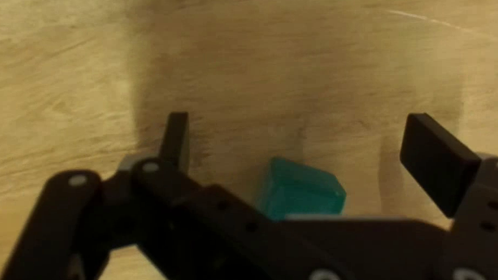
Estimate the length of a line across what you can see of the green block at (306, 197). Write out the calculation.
Actual size ≈ 3.8 cm
Endpoints: (263, 184), (342, 209)
Size in pixels = √((342 - 263)² + (209 - 184)²) = 83 px
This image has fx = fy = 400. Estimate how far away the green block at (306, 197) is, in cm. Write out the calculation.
Depth = focal length · actual size / size in pixels = 400 · 3.8 / 83 = 18.3 cm
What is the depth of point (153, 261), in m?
0.111
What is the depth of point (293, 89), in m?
0.195
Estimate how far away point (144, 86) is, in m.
0.195
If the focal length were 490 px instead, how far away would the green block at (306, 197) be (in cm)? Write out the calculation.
Depth = focal length · actual size / size in pixels = 490 · 3.8 / 83 = 22.4 cm
